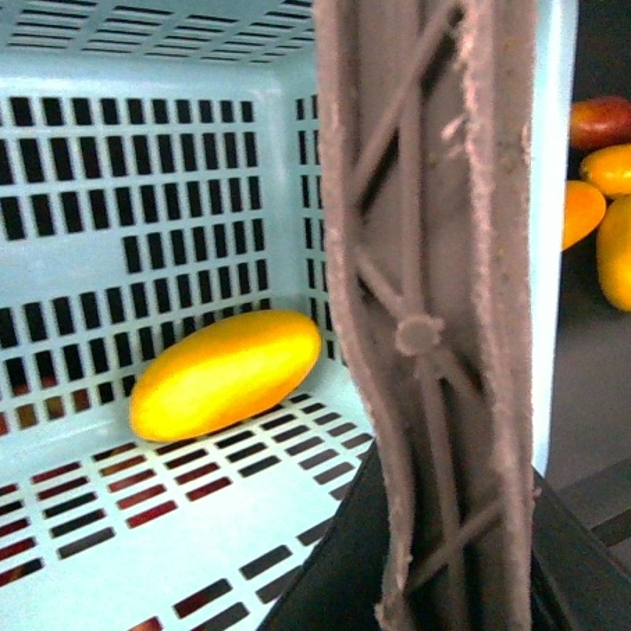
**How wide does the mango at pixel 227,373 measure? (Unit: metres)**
I'd estimate 0.058 m.

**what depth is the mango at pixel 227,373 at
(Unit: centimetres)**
About 30.3 cm from the camera.

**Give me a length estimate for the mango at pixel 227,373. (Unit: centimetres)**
11.4 cm, roughly.

